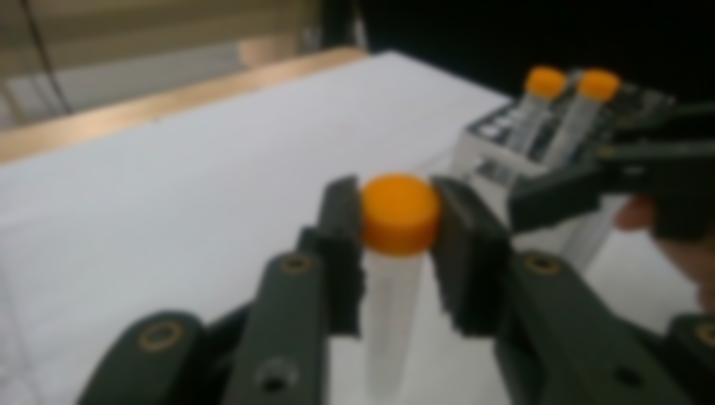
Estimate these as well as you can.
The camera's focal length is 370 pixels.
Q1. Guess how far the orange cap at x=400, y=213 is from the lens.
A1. 8.6 centimetres

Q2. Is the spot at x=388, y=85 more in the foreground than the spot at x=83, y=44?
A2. yes

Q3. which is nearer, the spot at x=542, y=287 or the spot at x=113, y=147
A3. the spot at x=542, y=287

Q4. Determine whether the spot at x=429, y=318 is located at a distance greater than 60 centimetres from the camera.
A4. no

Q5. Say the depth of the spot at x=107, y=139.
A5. 35.1 centimetres

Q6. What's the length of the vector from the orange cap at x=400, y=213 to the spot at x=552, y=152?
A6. 22.4 centimetres

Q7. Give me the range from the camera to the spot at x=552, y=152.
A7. 26.4 centimetres

